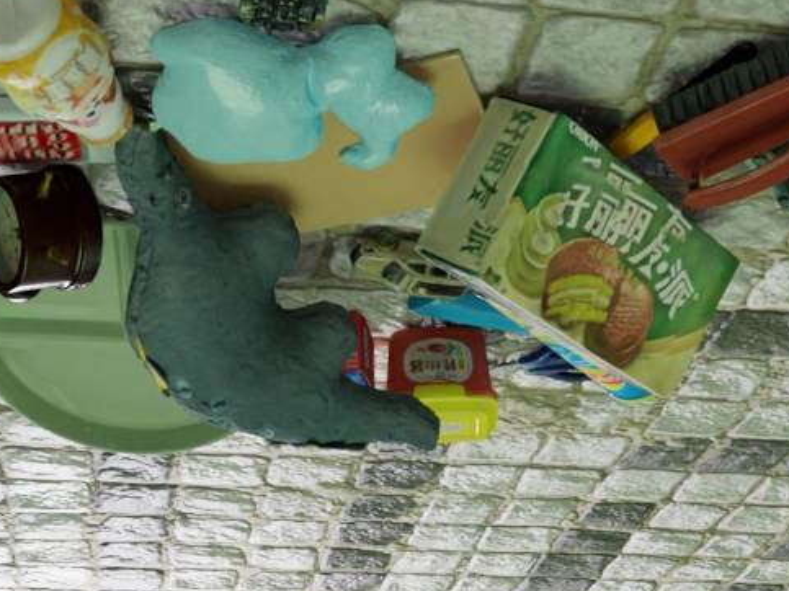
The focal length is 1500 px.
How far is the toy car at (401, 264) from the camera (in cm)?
107.6
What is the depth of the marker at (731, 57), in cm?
93.0
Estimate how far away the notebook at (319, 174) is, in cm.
97.1
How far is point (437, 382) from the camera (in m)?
1.154
